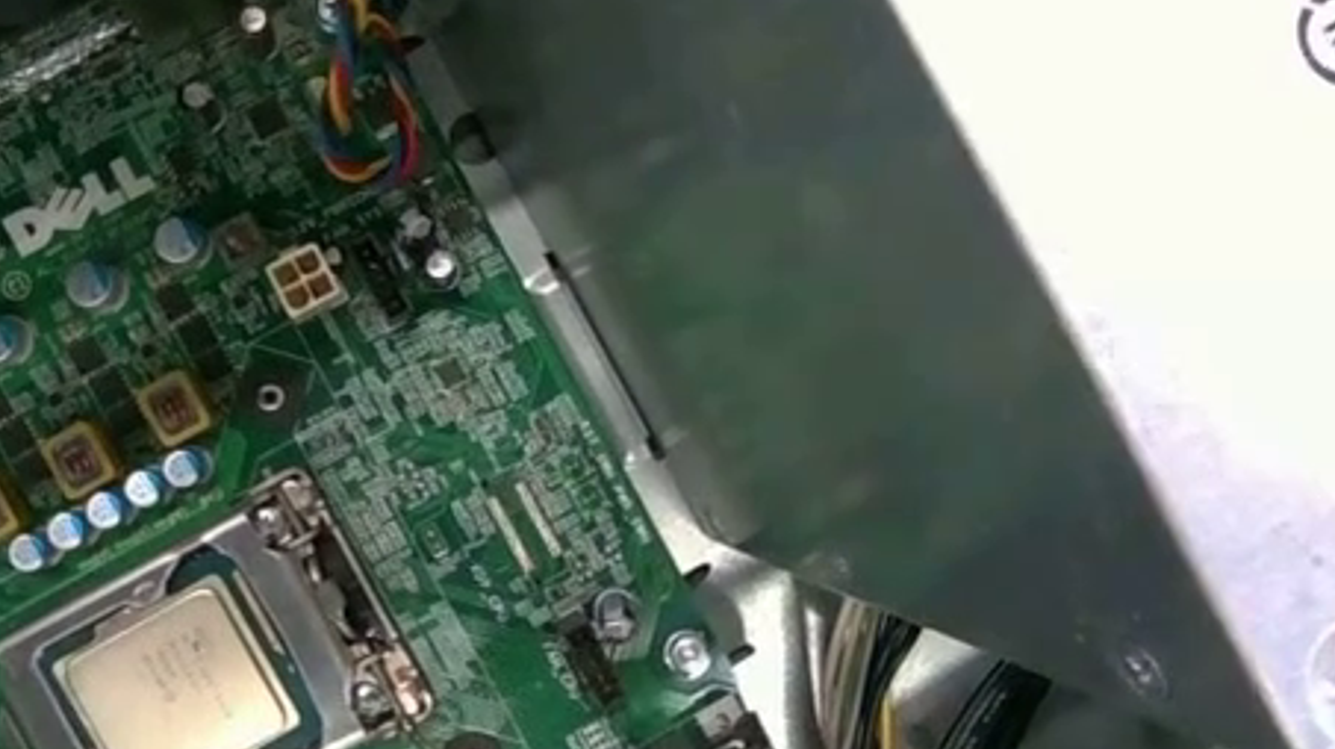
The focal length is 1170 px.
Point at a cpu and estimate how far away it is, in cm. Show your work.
Pixel: (172, 688)
Opposite edges: (93, 741), (255, 649)
Apparent span = √((255 − 93)² + (741 − 649)²) = 186 px
Actual span ≈ 3.2 cm
Distance = focal length × actual span / apparent span = 1170 × 3.2 / 186 = 20.1 cm
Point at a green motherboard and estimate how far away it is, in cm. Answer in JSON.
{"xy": [446, 446], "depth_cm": 21.1}
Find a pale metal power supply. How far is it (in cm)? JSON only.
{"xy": [973, 110], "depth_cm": 7.3}
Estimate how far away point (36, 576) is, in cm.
20.5
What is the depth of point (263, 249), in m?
0.21
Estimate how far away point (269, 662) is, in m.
0.20
